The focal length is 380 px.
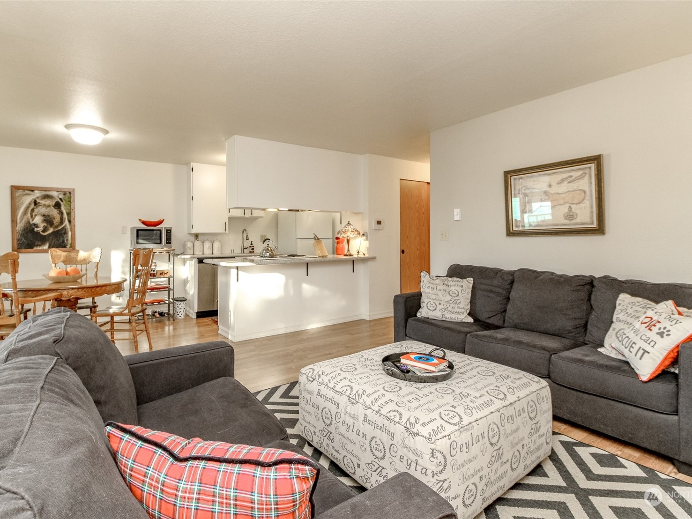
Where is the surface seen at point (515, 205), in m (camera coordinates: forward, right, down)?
(3.66, 1.58, -0.51)

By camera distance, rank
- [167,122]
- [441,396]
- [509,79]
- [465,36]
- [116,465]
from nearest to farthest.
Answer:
[116,465], [441,396], [465,36], [509,79], [167,122]

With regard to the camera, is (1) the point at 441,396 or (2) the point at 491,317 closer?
(1) the point at 441,396

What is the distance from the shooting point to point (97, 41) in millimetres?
2290

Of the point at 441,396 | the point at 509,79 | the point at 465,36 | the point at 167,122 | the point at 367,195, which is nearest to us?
the point at 441,396

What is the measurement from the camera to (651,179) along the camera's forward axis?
2.88 m

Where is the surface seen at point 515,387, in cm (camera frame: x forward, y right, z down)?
(183, 79, 60)

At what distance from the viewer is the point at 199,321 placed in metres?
5.46

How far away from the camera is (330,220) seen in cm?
588

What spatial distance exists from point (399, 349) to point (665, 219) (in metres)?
2.14

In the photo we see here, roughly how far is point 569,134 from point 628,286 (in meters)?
1.38

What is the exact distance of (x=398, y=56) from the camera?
259cm

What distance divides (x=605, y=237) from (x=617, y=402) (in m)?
1.46

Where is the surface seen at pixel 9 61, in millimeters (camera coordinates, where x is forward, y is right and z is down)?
(2499, -2289, -1344)

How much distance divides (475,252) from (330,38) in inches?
102

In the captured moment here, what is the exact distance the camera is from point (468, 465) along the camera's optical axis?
1513 mm

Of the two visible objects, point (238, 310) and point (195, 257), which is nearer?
point (238, 310)

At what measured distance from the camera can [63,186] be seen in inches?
199

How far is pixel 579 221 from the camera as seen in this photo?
324 centimetres

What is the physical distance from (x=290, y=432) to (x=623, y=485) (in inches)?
66.4

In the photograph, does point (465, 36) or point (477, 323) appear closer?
point (465, 36)

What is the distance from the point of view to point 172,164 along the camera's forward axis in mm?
5927

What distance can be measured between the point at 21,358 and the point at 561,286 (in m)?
3.17
